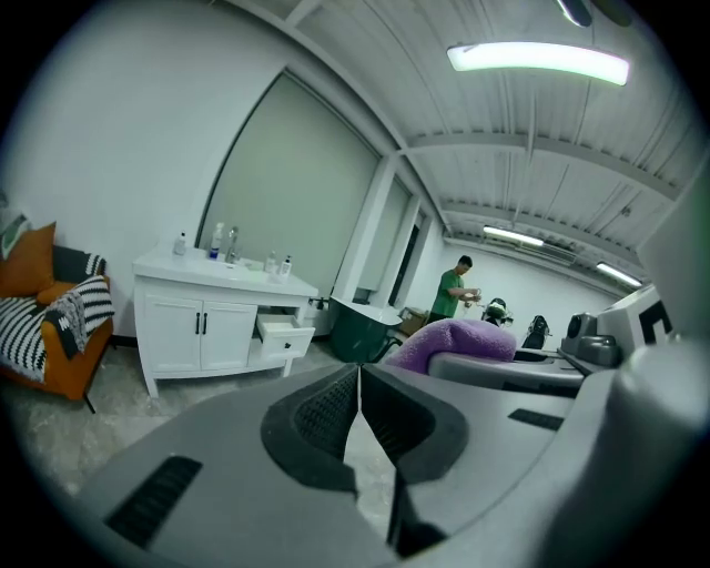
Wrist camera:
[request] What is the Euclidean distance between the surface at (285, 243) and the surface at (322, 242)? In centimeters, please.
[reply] Best guess: 41.4 centimeters.
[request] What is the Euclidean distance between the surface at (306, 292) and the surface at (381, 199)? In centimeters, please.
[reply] Best guess: 156.2 centimeters.
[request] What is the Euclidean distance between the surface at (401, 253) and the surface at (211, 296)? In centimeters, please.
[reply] Best guess: 252.9 centimeters.
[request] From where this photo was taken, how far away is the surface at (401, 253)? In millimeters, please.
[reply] Roughly 2661 millimeters from the viewpoint.
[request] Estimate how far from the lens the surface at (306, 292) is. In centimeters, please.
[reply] It's roughly 100.3 centimeters from the lens.
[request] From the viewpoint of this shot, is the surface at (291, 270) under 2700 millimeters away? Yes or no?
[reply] yes
